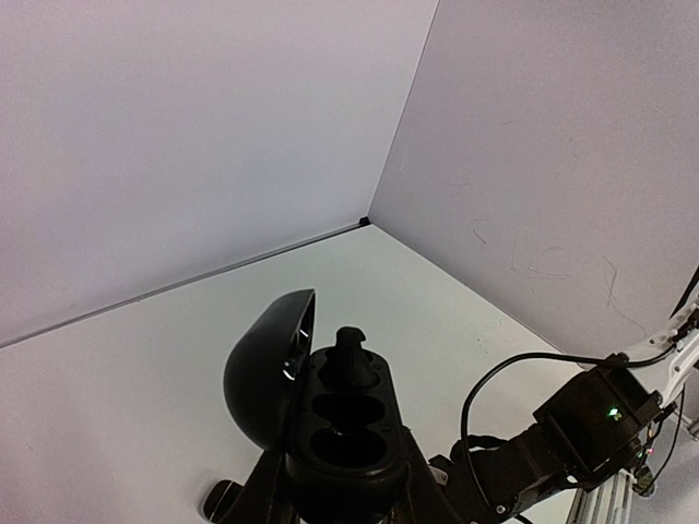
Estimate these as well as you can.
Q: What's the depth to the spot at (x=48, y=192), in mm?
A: 361 mm.
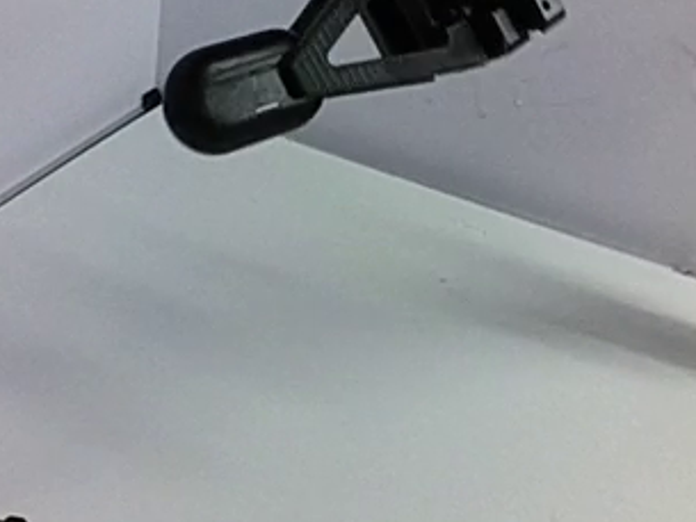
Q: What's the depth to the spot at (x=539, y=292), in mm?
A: 720 mm.
